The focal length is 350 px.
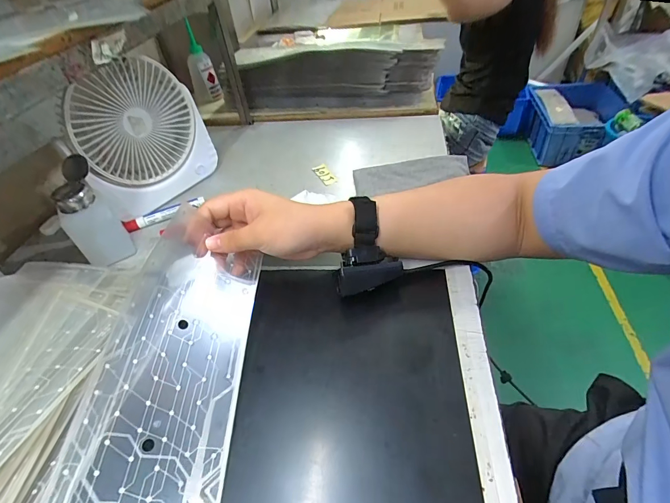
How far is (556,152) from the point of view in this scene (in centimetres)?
243.7

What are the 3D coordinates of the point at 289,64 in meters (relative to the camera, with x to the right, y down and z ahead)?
(-0.102, -0.419, 0.786)

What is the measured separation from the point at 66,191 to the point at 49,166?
0.744 ft

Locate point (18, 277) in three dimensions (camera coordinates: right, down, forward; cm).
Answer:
(-34.2, 2.8, 37.9)

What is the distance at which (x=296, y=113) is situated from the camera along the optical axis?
2.553 feet

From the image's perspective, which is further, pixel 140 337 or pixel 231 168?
pixel 231 168

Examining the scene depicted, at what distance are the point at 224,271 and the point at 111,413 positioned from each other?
0.480 ft

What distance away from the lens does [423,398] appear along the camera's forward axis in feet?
0.978

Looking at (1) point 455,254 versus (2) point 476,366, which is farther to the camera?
(1) point 455,254

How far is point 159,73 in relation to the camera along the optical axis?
47.4 cm

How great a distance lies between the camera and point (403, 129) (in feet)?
2.428

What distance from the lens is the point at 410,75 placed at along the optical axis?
29.29 inches

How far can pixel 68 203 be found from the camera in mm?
408

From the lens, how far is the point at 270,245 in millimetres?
341

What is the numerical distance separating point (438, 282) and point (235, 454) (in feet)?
0.819

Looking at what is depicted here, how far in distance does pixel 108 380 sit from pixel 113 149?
340 mm

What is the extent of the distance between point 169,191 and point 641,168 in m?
0.563

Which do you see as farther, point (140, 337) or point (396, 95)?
point (396, 95)

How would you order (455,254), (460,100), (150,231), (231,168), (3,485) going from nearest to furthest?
(3,485) → (455,254) → (150,231) → (231,168) → (460,100)

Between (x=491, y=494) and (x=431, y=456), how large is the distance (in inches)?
1.76

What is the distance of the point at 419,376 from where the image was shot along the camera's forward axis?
0.312m

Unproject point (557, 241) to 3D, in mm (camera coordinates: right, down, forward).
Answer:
(214, -10, 337)

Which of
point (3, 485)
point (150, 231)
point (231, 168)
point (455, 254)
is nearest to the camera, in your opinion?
point (3, 485)
